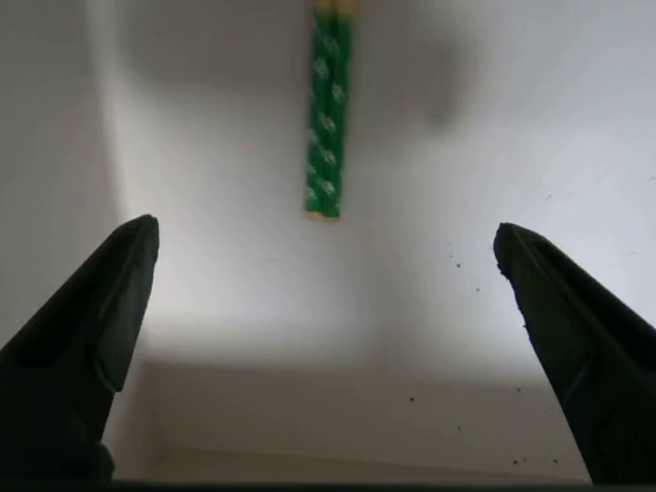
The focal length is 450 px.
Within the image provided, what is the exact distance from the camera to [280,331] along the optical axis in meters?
0.211

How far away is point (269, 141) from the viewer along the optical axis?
17.7 centimetres

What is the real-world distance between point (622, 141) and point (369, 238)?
0.105m

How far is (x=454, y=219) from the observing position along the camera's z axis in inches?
7.56

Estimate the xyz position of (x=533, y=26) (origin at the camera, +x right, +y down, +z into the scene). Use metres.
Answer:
(0.075, -0.080, 0.168)

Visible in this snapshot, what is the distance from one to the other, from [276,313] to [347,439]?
0.268ft

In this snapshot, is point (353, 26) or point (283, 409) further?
point (283, 409)

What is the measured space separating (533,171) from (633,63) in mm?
50

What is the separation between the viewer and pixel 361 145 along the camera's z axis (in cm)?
17.9

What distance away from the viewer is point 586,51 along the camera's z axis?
172 millimetres

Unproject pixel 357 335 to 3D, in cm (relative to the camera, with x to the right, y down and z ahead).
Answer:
(1.4, 4.2, 21.2)

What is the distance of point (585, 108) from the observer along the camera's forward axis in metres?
0.179

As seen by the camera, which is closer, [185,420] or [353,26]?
[353,26]

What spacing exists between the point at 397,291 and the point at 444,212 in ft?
0.134

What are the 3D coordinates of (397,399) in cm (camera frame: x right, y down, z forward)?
(3.4, 7.6, 22.4)

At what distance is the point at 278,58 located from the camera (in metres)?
0.163

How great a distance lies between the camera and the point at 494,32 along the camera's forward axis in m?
0.168

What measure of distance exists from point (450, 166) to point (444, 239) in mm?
31

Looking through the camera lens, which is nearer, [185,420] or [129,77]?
[129,77]

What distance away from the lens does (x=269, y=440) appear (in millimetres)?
235
